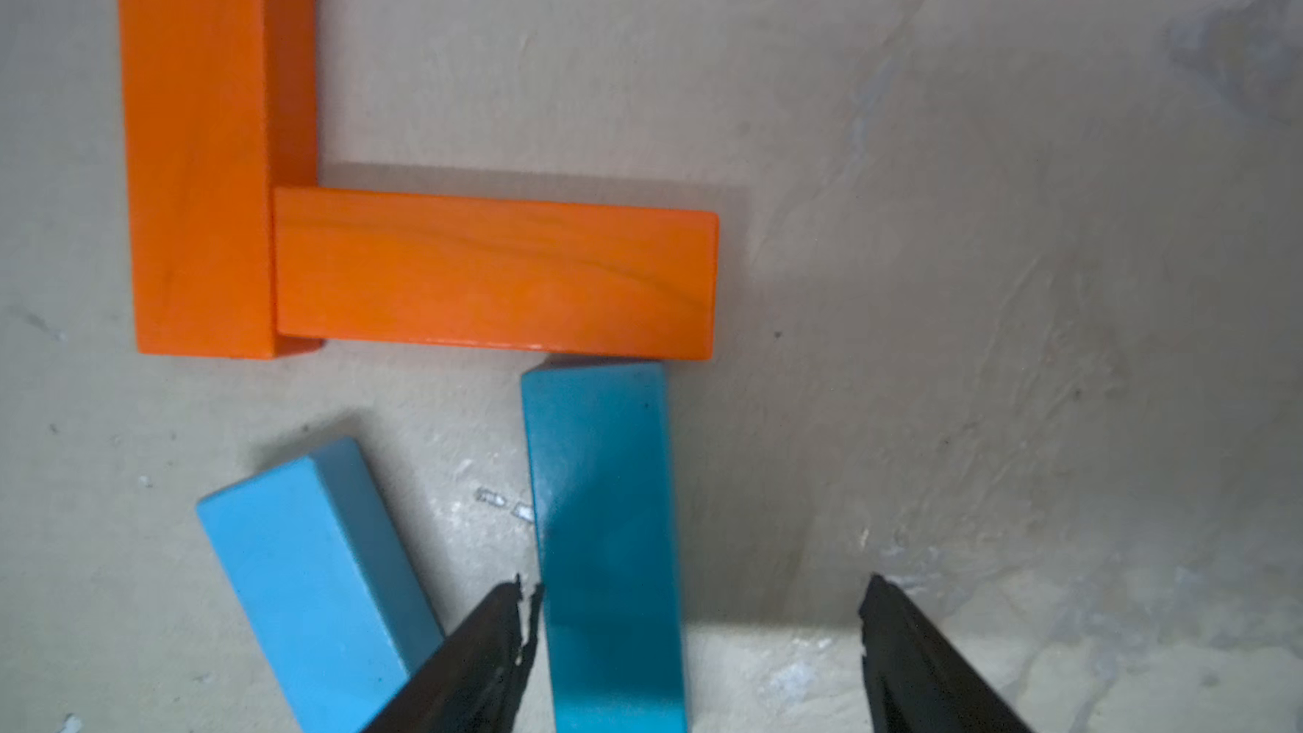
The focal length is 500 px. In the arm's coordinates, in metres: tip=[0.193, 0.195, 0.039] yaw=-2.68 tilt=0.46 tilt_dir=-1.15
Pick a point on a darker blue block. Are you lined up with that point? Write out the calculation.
Darker blue block: pixel (609, 562)
Spot straight below the gripper: (696, 564)
Offset right in the picture ≈ -0.019 m
Offset up in the picture ≈ 0.007 m
Picture right, in the arm's axes = (cos(yaw), sin(yaw)) = (cos(-2.68), sin(-2.68)) = (-0.895, -0.445)
Picture up, in the arm's axes = (-sin(yaw), cos(yaw)) = (0.445, -0.895)
Move = offset right × picture right + offset up × picture up = -0.019 × (-0.895, -0.445) + 0.007 × (0.445, -0.895) = (0.020, 0.002) m
Target = tip + move = (0.193, 0.195) + (0.020, 0.002) = (0.213, 0.197) m
Length of the move = √(0.020² + 0.002²) = 0.02010 m
Lined up (within 0.02 m)? 0.02010 ≥ 0.02, so no
